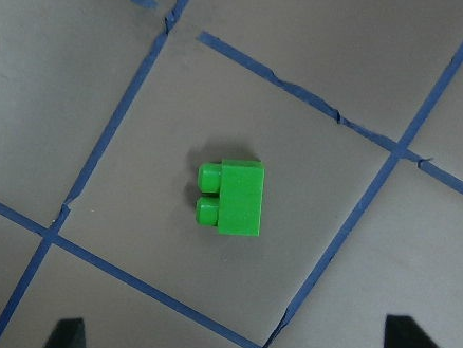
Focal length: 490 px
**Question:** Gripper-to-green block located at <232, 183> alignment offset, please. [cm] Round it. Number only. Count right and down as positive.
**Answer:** (2, 0)

